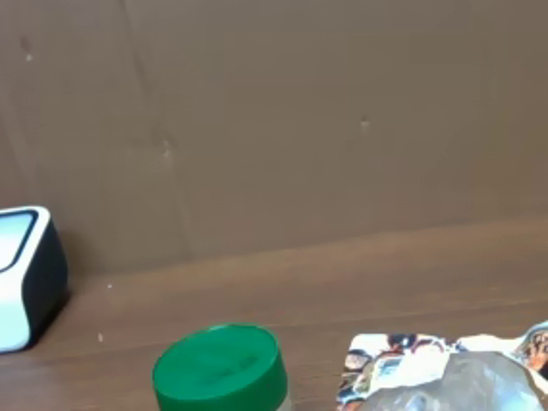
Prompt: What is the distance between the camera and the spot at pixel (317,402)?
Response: about 39.9 cm

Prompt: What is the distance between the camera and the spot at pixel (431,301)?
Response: about 48.8 cm

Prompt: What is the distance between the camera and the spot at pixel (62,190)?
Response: about 66.0 cm

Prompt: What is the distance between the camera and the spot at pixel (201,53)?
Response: about 59.4 cm

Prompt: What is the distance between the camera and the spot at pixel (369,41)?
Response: about 57.3 cm

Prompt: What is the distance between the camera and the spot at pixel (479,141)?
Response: about 59.3 cm

